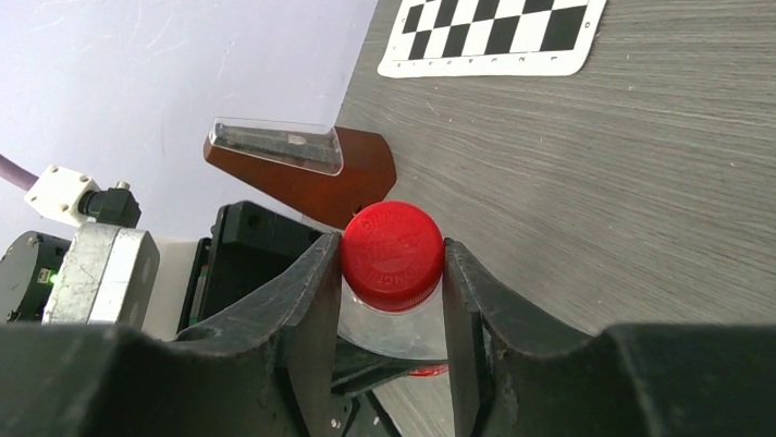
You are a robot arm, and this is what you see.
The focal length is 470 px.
- Is the straight-line separation between the red cap @ 393,240 and the gripper's fingertips more than 2.7 centimeters?
(A) Yes
(B) No
- (B)
- Tell me: is the bottle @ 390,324 closer to or farther from the camera than the red cap @ 393,240?
(A) closer
(B) farther
- (B)
- On screen, must the red cap @ 393,240 move down or up to reach the bottle?
(A) down
(B) up
- (A)
